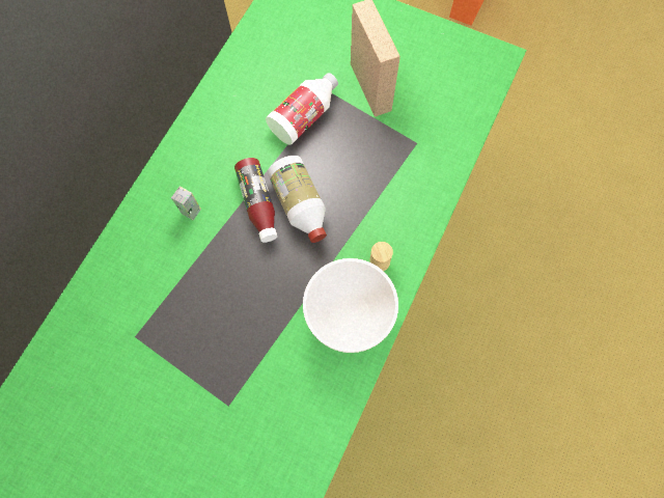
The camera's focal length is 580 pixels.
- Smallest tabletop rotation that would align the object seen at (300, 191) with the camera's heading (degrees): 23
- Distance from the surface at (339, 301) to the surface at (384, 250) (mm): 119
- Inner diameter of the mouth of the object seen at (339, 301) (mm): 144
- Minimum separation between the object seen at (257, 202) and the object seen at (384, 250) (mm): 168
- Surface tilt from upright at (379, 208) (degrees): 89
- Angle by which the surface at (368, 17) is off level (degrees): 0
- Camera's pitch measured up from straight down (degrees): 19
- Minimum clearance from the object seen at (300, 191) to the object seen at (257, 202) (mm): 8
